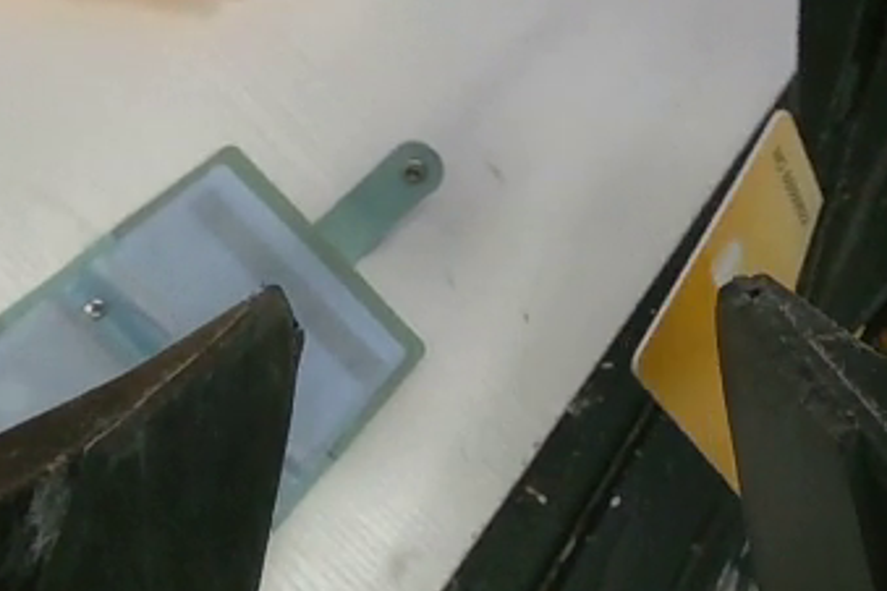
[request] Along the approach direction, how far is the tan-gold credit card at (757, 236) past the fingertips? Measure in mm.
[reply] 28 mm
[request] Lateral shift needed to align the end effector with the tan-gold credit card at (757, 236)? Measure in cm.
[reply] Right 4.3 cm
